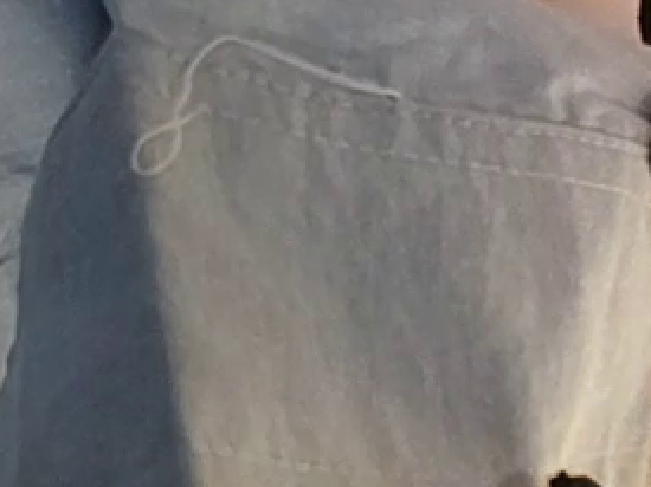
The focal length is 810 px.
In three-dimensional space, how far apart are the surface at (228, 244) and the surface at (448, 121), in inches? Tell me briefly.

Approximately 1.3 inches.

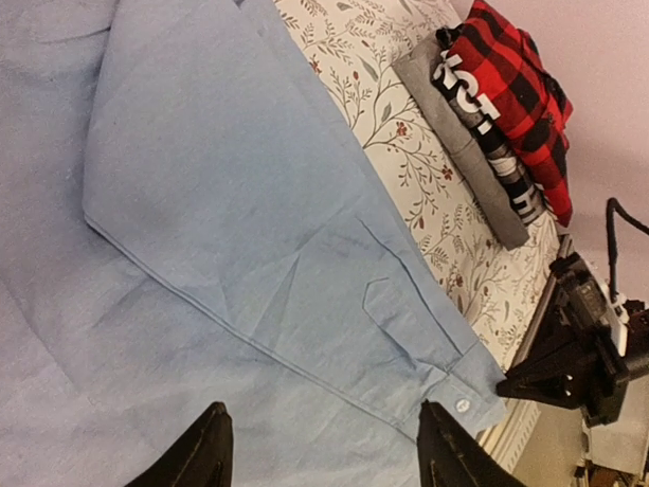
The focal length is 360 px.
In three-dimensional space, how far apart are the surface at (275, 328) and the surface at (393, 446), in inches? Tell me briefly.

Approximately 6.1 inches.

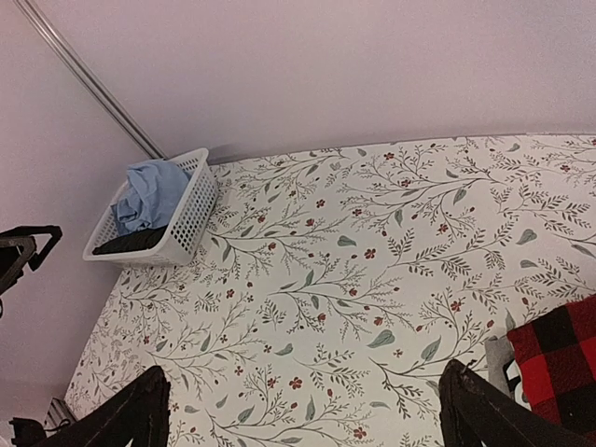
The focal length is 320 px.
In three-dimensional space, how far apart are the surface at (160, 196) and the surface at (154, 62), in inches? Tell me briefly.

Approximately 11.5 inches.

